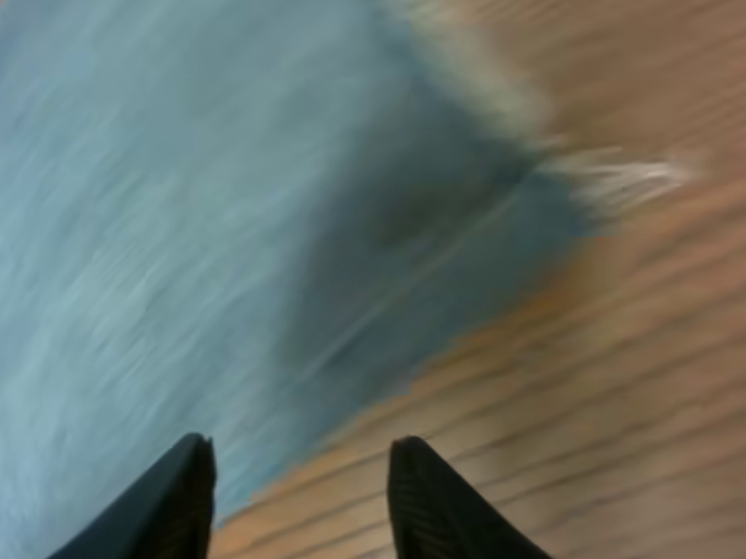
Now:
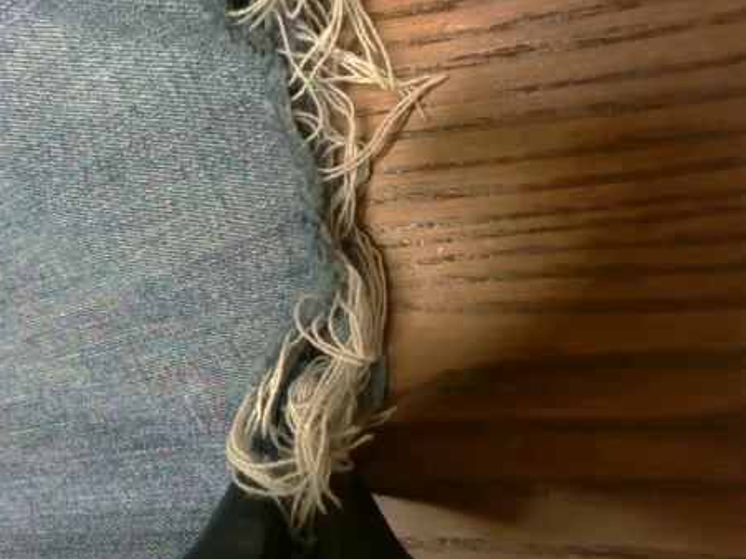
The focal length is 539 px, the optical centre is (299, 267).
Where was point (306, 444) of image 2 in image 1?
moved
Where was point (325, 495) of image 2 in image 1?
on the gripper
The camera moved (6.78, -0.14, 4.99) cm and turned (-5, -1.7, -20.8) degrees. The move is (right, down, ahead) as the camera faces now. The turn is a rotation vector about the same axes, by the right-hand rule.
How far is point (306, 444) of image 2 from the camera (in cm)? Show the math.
Same point in image 1: it moved, so can't triangulate
Estimated depth ≈ 8.4 cm
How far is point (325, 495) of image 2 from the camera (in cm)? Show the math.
Same point in image 1: it moves with the camera, so can't triangulate
Estimated depth ≈ 6.9 cm
